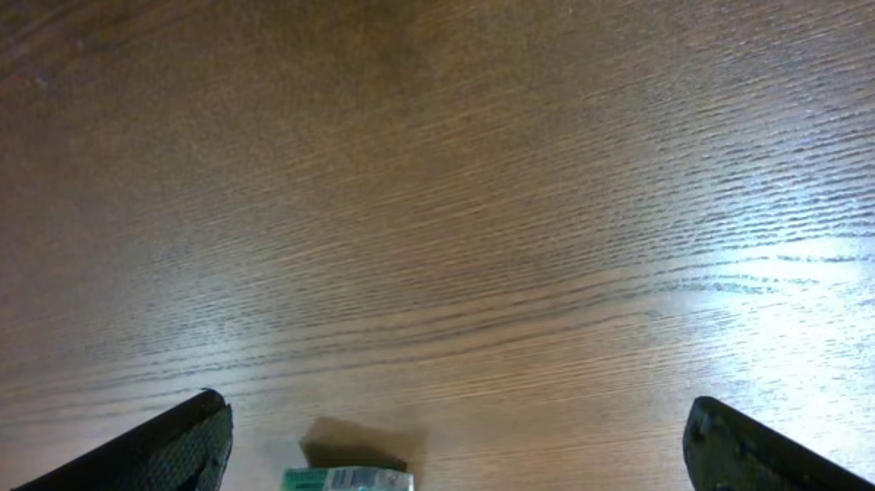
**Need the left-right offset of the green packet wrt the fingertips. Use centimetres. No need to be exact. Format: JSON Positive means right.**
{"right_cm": -5}

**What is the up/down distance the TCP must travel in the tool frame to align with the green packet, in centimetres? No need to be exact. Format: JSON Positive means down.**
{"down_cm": 15}

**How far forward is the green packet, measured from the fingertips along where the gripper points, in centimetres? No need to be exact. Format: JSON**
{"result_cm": 10}

